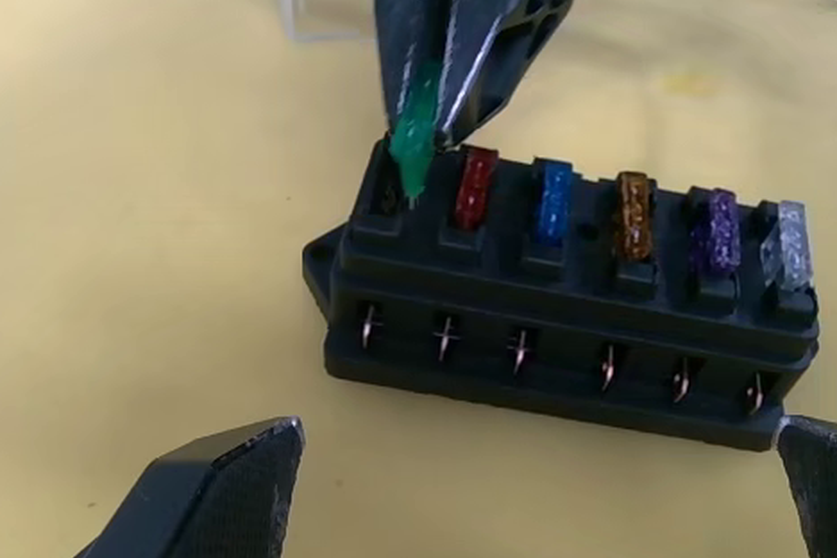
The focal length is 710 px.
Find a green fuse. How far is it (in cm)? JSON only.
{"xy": [415, 145], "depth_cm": 12.2}
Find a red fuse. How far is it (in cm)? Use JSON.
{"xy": [478, 188], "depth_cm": 13.8}
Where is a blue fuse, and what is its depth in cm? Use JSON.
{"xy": [553, 199], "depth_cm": 14.0}
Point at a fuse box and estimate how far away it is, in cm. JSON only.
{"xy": [566, 324], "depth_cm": 13.8}
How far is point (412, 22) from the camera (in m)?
0.12
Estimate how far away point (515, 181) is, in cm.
14.9
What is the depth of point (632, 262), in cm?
13.4
